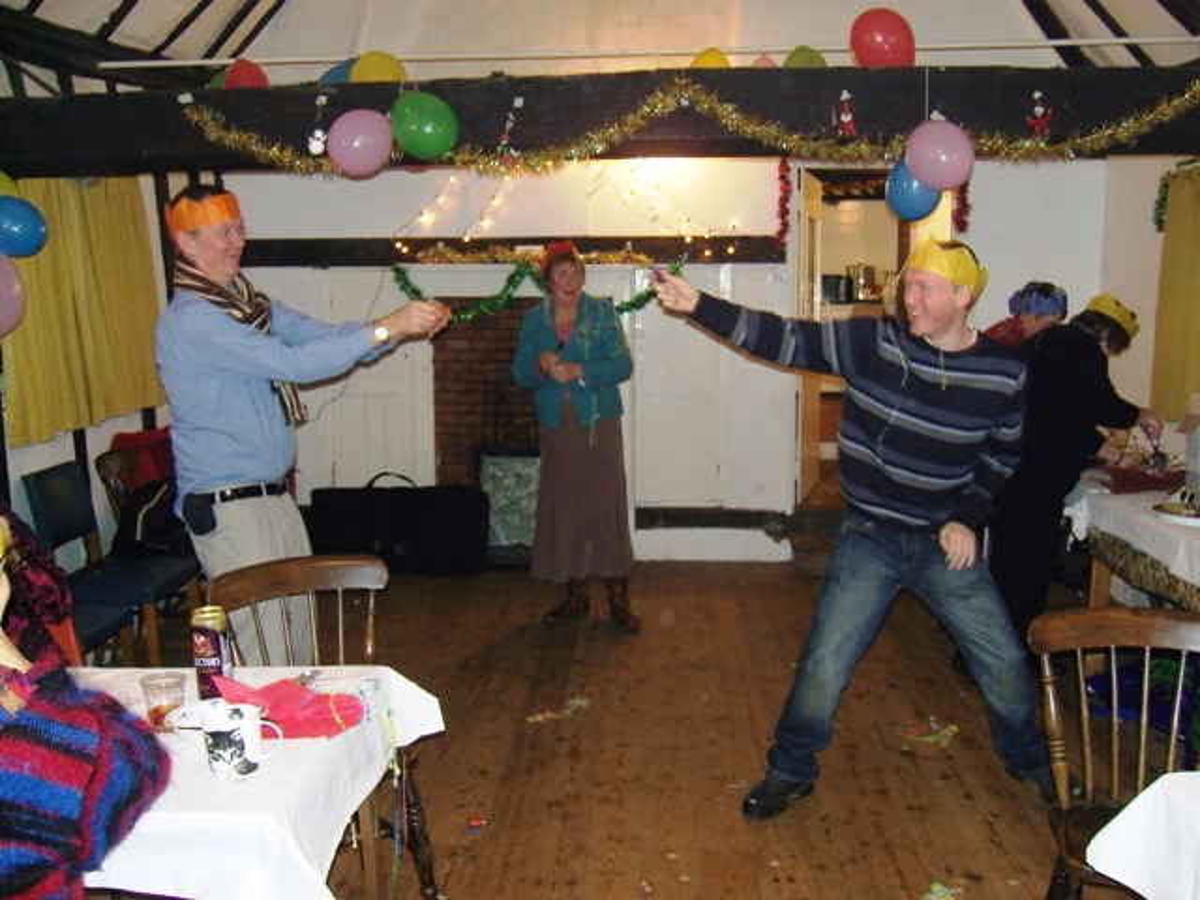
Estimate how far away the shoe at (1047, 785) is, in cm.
345.9
